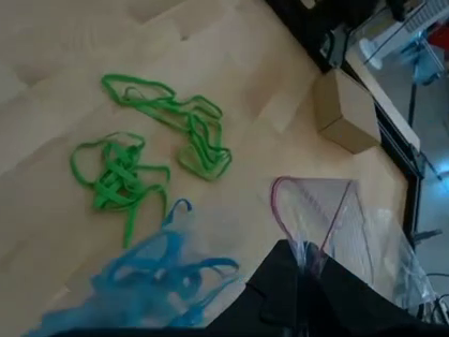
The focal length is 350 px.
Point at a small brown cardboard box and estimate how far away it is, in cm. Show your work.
Location: (345, 106)
Endpoints: (336, 70), (352, 152)
Span in the image = √((352 − 336)² + (152 − 70)²) = 84 px
Actual span ≈ 13.8 cm
Depth = focal length × actual span / span in the image = 350 × 13.8 / 84 = 57.5 cm
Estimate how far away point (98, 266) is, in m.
0.277
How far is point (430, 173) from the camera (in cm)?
299.7
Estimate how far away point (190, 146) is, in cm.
38.1
